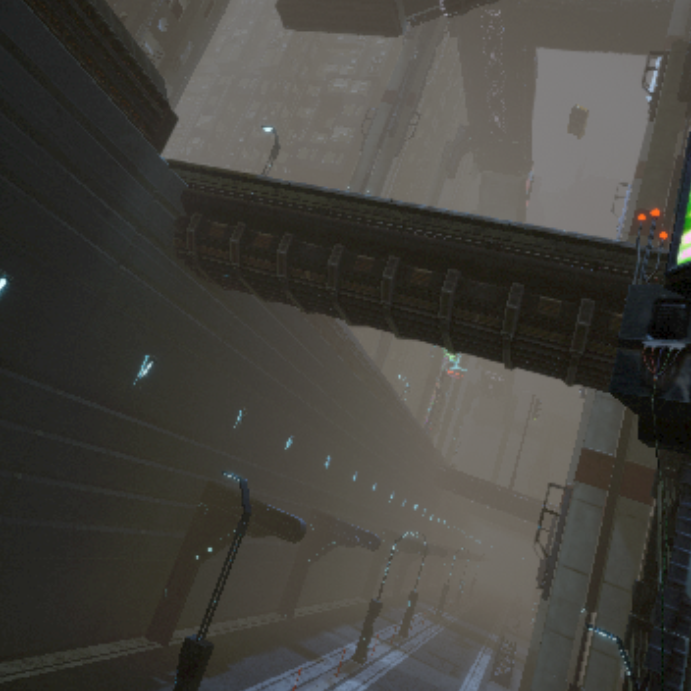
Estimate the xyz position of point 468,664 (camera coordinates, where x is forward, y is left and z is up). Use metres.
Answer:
(39.78, -6.83, -17.92)

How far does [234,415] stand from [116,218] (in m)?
10.3

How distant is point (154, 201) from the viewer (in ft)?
49.4

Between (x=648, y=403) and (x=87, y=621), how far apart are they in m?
16.6

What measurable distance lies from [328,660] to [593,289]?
68.4ft

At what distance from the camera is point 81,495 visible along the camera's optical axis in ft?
51.7

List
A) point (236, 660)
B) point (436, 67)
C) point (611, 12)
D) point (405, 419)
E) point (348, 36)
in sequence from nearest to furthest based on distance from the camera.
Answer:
point (236, 660)
point (611, 12)
point (405, 419)
point (436, 67)
point (348, 36)

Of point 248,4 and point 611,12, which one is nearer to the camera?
point 611,12

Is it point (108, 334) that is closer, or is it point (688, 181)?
point (688, 181)

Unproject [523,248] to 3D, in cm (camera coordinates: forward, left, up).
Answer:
(1352, -375, 214)

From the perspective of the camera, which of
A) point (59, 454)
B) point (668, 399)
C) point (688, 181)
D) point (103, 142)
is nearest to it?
point (688, 181)

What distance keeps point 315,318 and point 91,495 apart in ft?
45.1

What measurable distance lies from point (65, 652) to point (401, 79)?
120 ft

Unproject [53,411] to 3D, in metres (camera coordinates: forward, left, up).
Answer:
(13.99, 6.56, -1.42)

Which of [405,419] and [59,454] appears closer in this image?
[59,454]

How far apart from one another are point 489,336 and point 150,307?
8485mm

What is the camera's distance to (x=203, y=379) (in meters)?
20.0

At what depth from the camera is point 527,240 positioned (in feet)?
43.0

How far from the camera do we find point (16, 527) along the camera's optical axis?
551 inches

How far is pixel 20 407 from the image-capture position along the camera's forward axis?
512 inches

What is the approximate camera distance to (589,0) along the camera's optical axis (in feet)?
134

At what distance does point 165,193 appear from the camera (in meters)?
15.2

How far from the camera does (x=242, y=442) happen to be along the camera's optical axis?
23.9 metres
